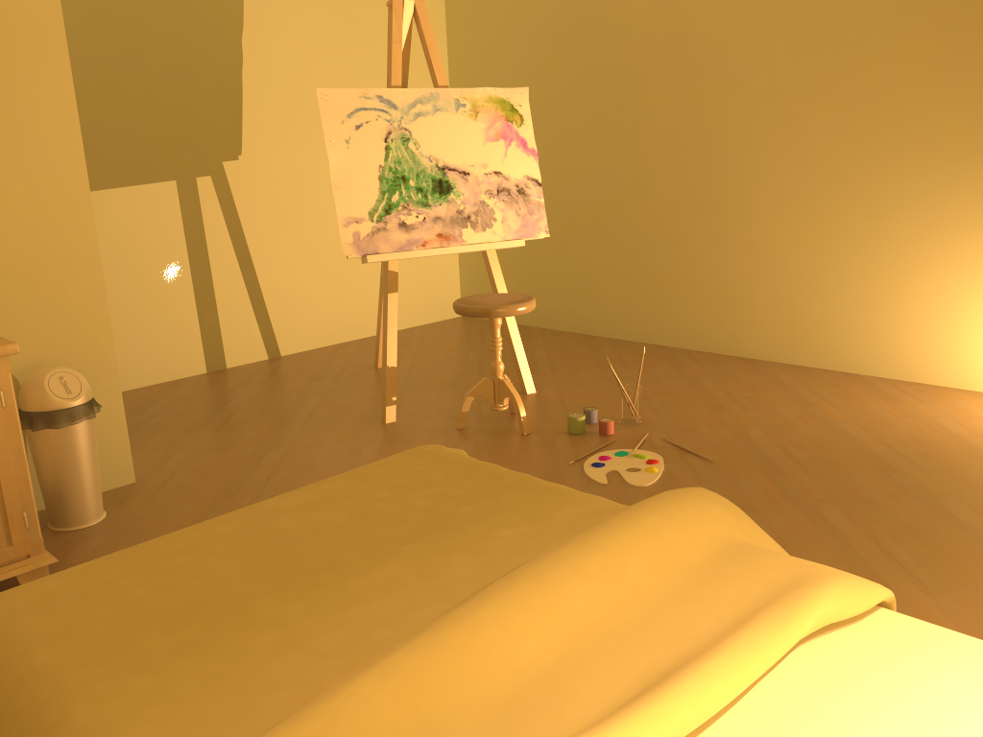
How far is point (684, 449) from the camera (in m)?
3.27
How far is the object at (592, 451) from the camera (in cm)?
329.9
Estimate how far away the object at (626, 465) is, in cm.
313.4
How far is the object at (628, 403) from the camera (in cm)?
362.4
